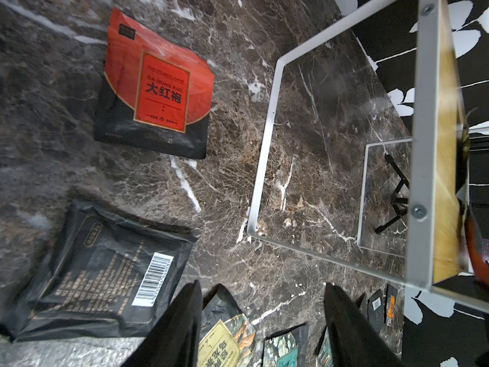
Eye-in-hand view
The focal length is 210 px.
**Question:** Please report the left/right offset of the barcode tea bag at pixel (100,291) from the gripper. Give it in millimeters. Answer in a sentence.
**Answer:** To line the gripper up with the barcode tea bag at pixel (100,291), it needs to move 114 millimeters to the left.

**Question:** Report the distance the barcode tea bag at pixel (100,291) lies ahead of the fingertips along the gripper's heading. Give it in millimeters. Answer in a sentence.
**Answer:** Counting only the direction the gripper points, the barcode tea bag at pixel (100,291) is ahead of the jaw tips by 28 millimeters.

